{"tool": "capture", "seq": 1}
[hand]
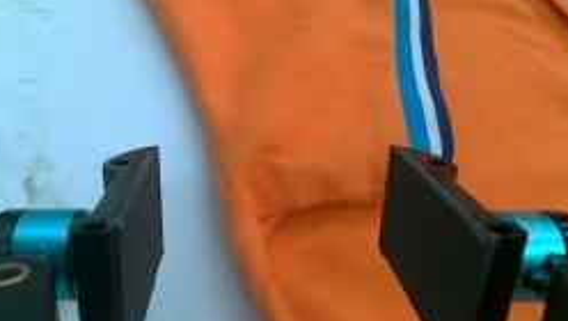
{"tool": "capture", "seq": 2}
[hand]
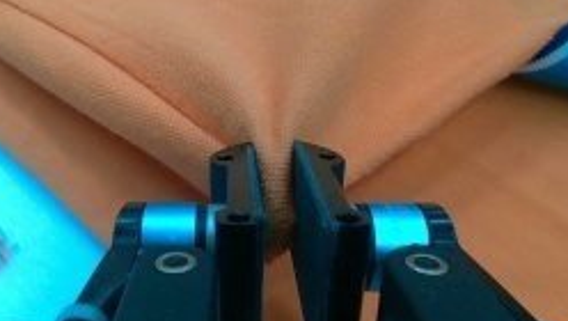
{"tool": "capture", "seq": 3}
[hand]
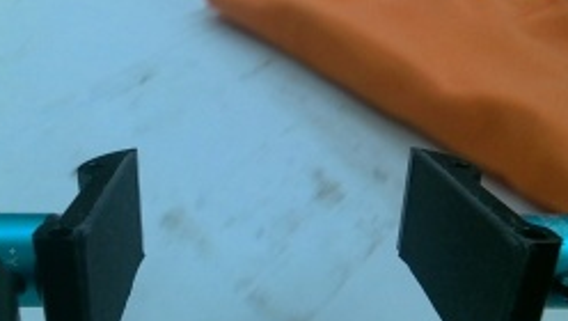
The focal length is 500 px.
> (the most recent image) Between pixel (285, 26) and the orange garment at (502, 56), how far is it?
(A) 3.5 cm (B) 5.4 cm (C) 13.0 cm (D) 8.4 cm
(C)
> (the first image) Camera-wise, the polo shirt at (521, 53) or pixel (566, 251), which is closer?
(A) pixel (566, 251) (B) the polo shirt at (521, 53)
(A)
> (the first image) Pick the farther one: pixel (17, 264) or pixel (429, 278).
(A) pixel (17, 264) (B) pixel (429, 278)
(B)
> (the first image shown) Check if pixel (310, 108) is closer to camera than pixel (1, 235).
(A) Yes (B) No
(B)
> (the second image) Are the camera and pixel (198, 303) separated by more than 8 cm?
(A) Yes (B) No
(B)
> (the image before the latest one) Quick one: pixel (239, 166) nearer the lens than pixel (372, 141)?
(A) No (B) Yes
(B)
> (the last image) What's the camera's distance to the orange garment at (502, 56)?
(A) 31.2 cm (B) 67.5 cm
(A)
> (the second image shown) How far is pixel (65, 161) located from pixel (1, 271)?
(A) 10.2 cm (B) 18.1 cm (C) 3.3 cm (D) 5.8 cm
(C)
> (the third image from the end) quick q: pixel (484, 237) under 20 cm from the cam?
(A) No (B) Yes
(B)
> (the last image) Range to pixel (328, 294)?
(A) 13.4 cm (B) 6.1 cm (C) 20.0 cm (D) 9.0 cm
(C)
